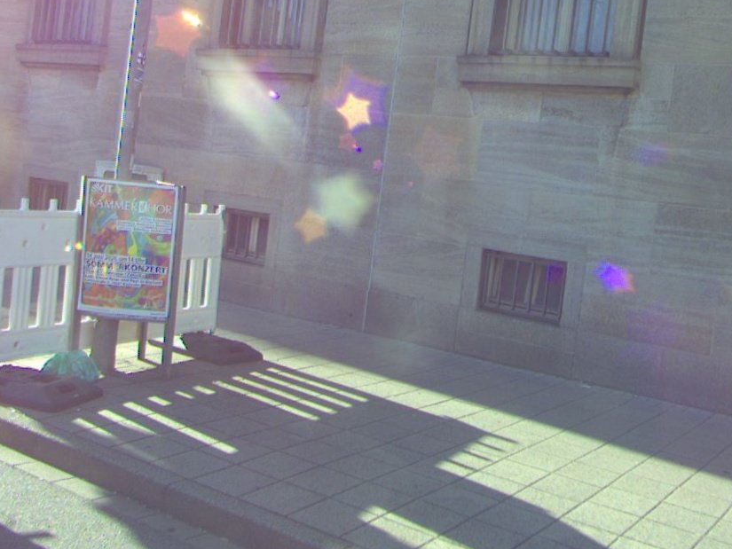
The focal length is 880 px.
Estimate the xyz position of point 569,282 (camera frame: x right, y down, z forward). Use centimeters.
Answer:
(171, 6, 721)

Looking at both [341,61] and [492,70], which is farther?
[341,61]

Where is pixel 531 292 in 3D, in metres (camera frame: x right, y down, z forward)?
(1.47, 0.15, 7.66)

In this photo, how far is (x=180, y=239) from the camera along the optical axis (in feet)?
19.5

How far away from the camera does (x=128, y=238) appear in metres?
5.93

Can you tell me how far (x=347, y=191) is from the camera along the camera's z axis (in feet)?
28.3

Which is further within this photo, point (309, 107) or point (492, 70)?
point (309, 107)

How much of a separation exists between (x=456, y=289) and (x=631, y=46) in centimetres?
255

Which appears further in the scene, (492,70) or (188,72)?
(188,72)

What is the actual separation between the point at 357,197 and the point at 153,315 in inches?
119

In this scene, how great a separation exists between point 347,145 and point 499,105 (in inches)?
67.2

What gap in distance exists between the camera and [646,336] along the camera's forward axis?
687 centimetres

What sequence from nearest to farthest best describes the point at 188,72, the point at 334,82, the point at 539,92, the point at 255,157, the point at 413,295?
the point at 539,92
the point at 413,295
the point at 334,82
the point at 255,157
the point at 188,72

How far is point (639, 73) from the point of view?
22.4 ft

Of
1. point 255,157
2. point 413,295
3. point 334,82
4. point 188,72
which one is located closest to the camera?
point 413,295

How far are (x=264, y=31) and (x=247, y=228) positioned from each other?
2033 millimetres

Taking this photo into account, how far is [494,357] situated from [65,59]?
22.3 feet

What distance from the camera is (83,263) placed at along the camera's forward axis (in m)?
5.98

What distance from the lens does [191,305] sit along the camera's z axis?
7038 mm

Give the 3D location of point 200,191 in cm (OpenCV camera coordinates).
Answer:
(-180, -89, 982)

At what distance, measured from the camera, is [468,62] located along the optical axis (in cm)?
766

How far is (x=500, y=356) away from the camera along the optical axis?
7.59 m

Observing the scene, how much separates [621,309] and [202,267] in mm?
3375
